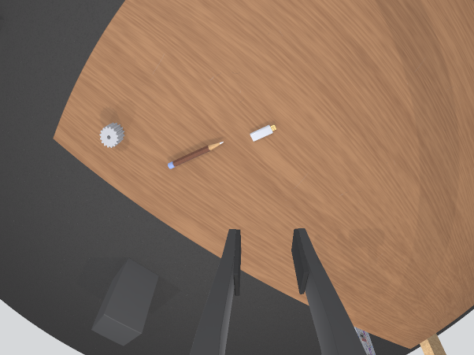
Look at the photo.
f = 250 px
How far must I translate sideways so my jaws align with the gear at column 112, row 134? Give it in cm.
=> 22.4 cm left
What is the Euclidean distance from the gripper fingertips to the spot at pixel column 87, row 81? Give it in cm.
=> 38.1 cm
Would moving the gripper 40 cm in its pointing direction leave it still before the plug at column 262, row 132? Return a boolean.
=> false
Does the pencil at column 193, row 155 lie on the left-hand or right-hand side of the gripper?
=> left
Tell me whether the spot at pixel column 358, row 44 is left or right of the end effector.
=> right
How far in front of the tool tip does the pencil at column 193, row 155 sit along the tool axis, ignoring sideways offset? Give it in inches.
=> 9.6 in
